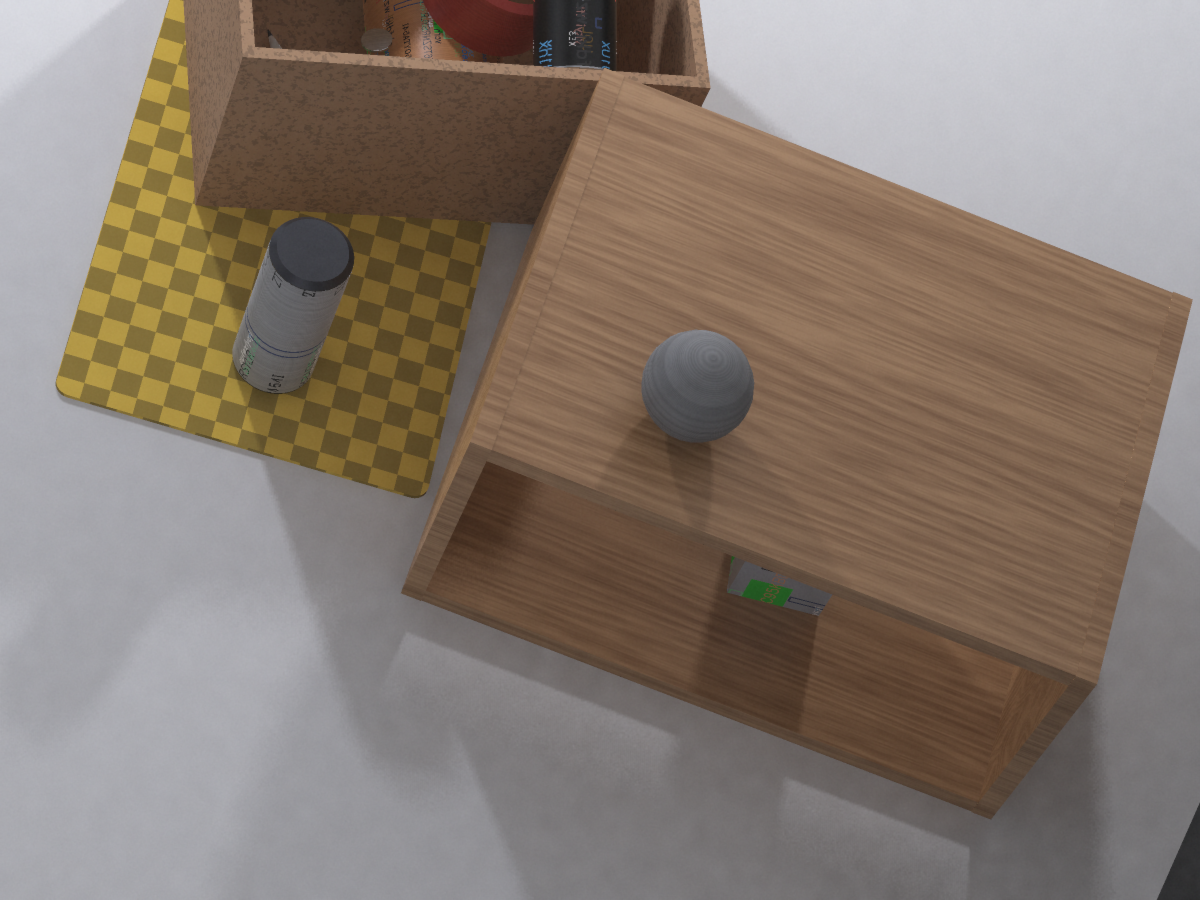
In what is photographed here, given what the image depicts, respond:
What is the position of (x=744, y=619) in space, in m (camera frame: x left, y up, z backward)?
(-0.091, -0.107, -2.719)

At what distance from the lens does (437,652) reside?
2.667m

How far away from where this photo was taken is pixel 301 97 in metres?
2.684

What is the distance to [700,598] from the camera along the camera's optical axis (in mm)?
2719

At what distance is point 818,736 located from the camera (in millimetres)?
2691

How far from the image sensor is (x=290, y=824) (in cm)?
258.4

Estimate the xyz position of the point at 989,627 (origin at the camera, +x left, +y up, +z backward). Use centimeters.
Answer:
(-23.1, -10.5, -254.8)

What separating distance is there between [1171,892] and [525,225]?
610 millimetres

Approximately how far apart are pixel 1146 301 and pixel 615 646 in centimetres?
39.7

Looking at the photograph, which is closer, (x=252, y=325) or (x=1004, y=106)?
(x=252, y=325)

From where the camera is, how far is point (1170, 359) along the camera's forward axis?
105.47 inches

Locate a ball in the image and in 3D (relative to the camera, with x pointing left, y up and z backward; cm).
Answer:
(697,386), at (-5.7, 3.7, -250.6)

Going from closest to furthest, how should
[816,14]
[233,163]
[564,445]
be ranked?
[564,445]
[233,163]
[816,14]

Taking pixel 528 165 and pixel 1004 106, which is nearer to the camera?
pixel 528 165

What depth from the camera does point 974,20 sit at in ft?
9.926

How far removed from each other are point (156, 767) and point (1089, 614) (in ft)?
1.858

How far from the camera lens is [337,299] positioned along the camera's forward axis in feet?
8.673

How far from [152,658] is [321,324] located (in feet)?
0.760
